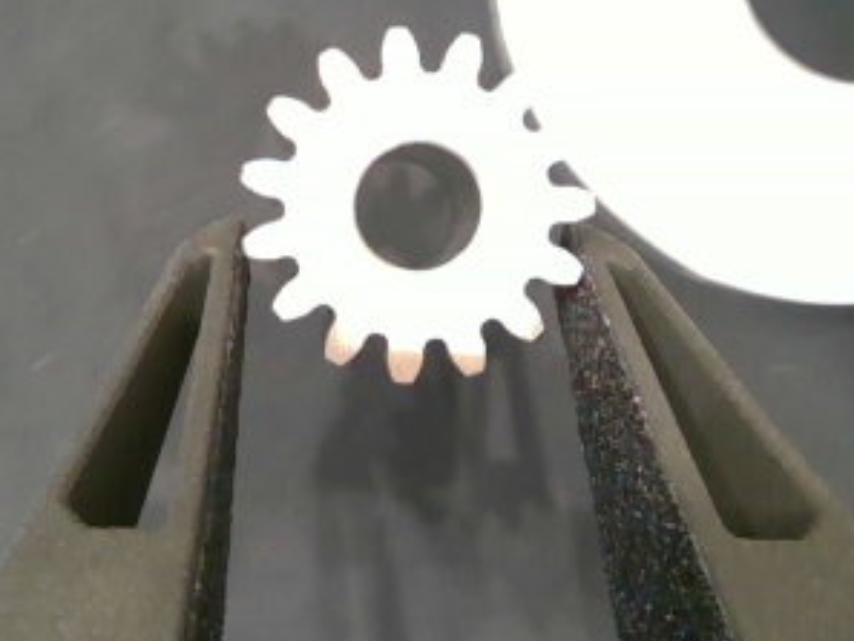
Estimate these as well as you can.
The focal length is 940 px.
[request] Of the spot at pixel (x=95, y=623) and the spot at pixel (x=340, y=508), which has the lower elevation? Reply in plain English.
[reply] It's the spot at pixel (x=340, y=508).
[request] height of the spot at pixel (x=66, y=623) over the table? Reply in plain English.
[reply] It's 11.7 cm up.
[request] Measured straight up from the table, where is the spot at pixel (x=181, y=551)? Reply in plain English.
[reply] Its height is 11.4 cm.
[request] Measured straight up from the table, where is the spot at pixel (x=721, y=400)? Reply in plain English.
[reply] It's 10.0 cm up.
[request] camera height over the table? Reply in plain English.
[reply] It's 18.9 cm up.
